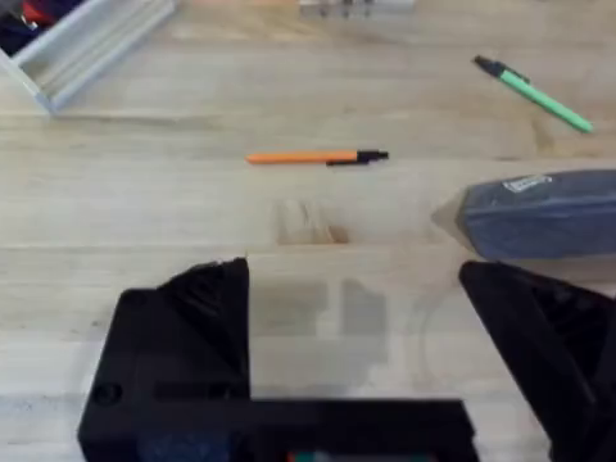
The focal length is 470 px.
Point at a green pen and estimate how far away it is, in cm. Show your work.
Location: (492, 66)
Edge pixels: (477, 56), (592, 129)
Apparent size = sqrt((592 - 477)^2 + (129 - 56)^2) = 136 px
Physical size ≈ 14.5 cm
Depth = focal length * physical size / apparent size = 470 * 14.5 / 136 = 50.1 cm
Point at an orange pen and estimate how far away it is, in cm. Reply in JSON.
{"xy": [333, 158], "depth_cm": 48.4}
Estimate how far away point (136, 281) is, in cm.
45.6
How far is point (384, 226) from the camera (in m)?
0.479
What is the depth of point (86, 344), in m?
0.443
